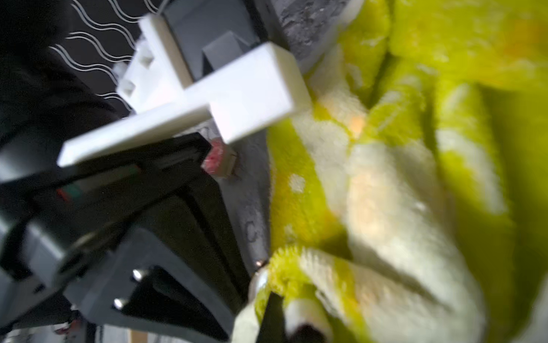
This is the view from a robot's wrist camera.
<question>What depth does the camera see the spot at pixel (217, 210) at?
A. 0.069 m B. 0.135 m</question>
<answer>B.</answer>
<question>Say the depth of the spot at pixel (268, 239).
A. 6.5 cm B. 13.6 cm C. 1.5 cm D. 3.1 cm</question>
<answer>B.</answer>
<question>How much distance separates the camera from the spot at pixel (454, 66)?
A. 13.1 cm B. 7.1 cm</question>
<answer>B.</answer>
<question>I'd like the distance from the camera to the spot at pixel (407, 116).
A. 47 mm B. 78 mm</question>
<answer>B.</answer>
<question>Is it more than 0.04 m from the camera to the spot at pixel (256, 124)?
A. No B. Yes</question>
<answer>B.</answer>
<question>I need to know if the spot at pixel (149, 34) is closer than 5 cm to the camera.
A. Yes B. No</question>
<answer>B.</answer>
